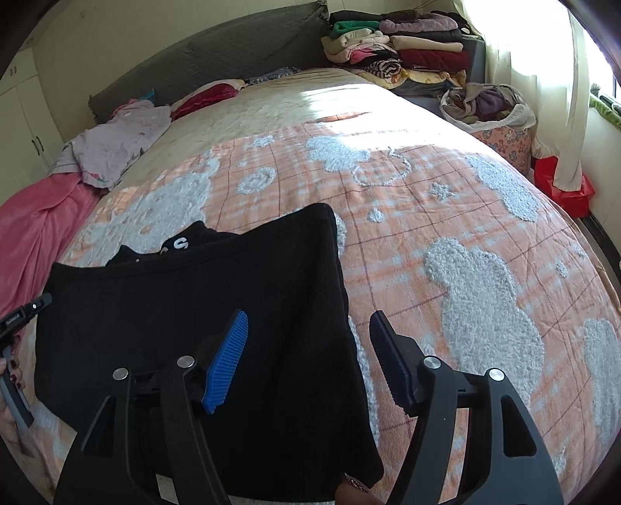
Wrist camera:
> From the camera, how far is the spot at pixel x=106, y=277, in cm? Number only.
22.2
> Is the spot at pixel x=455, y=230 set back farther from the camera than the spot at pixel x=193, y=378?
Yes
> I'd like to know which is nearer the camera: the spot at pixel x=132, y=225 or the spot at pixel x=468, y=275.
spot at pixel x=468, y=275
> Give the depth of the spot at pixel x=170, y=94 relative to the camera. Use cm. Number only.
129.8
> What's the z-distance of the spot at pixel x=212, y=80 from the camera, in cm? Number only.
131.3
